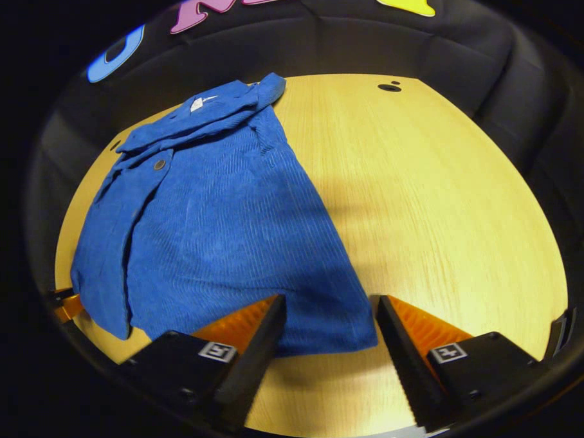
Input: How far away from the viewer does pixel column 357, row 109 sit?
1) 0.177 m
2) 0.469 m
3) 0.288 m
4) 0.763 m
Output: 3)
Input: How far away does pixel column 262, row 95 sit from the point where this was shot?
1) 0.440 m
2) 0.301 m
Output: 2)
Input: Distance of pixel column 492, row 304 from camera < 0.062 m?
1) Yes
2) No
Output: 2)
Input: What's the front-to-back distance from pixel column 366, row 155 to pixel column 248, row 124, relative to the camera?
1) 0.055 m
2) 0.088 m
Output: 1)
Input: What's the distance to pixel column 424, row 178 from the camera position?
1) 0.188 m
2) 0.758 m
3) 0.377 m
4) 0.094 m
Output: 1)
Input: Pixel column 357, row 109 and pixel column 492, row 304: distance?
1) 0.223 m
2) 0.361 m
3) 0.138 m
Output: 2)
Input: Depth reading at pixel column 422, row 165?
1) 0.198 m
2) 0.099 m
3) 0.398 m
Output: 1)
